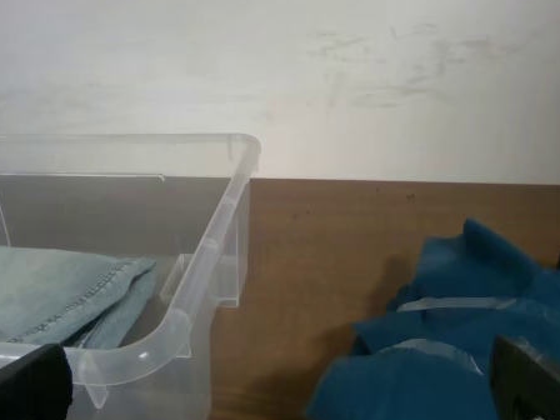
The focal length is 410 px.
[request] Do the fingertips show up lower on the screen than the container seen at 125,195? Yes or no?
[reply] Yes.
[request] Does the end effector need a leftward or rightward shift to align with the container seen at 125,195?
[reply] Left for the container seen at 125,195.
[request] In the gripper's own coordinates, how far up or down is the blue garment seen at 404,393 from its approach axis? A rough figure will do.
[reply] You'd move 9 centimeters down.
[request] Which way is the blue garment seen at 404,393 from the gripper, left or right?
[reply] The answer is right.
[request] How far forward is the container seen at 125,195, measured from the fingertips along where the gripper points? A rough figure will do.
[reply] Looks like 32 centimeters.
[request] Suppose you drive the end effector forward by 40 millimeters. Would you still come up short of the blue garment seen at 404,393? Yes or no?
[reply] yes
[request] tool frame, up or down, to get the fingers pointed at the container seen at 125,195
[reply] Go down.
